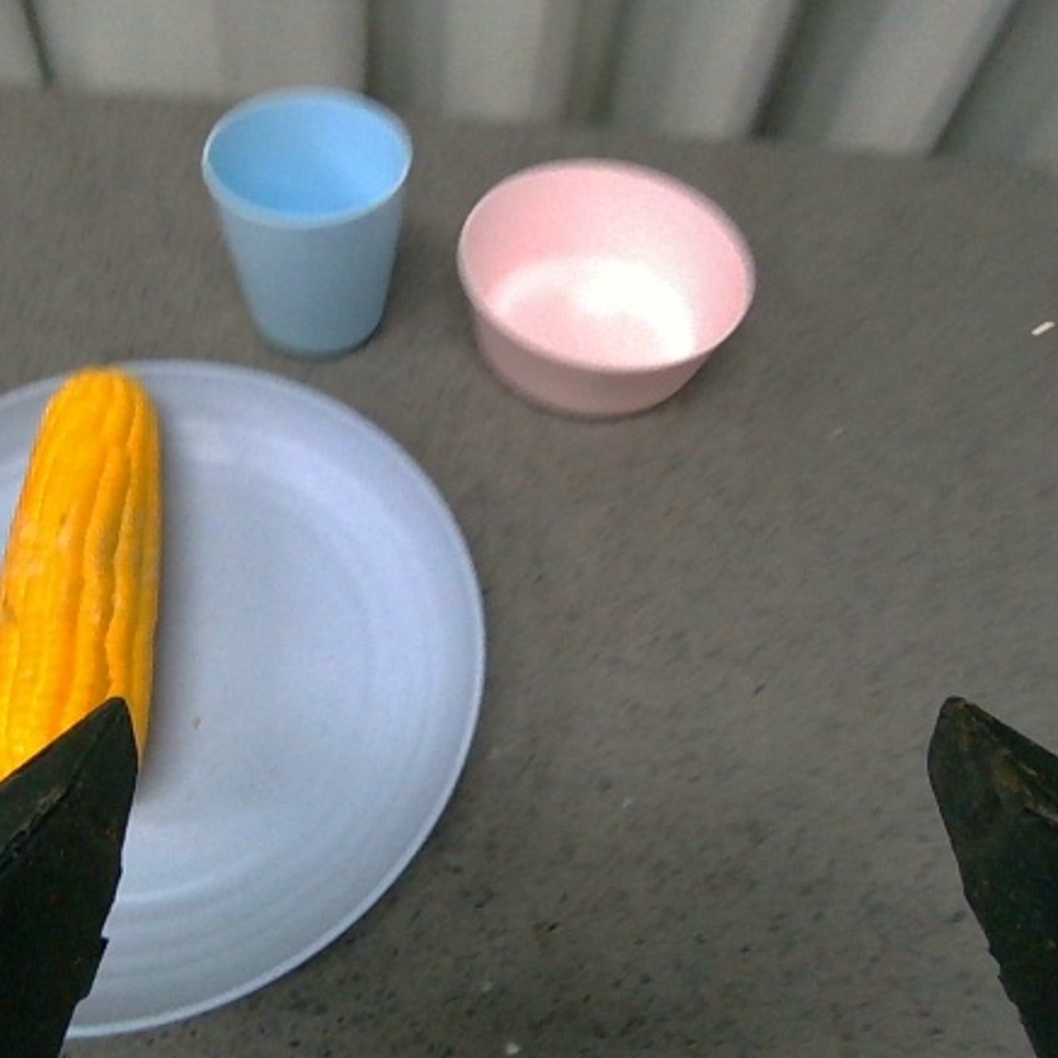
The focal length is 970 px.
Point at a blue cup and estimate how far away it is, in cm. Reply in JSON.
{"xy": [303, 163], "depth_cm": 39.3}
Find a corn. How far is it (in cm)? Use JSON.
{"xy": [73, 618], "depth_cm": 28.3}
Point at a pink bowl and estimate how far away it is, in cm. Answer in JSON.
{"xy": [606, 272], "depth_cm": 44.1}
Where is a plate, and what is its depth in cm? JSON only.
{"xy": [320, 647], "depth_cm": 33.1}
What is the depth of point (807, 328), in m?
0.440
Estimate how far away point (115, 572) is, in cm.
29.8
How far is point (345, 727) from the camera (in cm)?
31.5
